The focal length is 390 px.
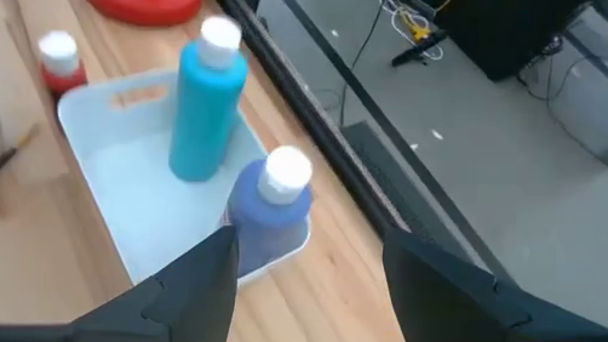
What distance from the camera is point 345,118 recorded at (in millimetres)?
1752

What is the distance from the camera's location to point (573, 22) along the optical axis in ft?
7.093

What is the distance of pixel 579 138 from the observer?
227.0cm

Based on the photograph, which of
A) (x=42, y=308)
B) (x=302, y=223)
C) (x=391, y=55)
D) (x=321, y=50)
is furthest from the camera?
(x=391, y=55)

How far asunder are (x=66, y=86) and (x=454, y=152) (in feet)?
5.870

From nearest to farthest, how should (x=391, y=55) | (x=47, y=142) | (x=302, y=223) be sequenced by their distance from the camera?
(x=302, y=223) → (x=47, y=142) → (x=391, y=55)

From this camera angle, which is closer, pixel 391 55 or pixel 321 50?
pixel 321 50

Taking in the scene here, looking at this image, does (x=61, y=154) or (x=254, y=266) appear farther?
(x=61, y=154)

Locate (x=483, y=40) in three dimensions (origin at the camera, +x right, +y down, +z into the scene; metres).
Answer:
(0.978, -0.708, 2.231)

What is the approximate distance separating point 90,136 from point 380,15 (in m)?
2.192

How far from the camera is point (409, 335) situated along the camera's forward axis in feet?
0.297

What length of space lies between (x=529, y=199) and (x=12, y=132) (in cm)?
202.1

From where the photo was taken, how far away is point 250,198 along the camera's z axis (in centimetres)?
23.9

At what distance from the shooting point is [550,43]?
2.162 meters

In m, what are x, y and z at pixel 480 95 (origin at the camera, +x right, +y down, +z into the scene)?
(0.942, -0.403, 2.182)

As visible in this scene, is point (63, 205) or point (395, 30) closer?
point (63, 205)

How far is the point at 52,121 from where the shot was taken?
0.368m

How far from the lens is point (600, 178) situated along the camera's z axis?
2141mm

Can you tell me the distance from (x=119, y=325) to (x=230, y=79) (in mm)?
239

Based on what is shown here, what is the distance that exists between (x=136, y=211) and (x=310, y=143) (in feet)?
0.691

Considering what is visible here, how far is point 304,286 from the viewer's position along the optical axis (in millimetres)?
369

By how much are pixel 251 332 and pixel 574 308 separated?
1.774 metres

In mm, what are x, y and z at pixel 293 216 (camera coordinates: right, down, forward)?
(-7, 28, 241)
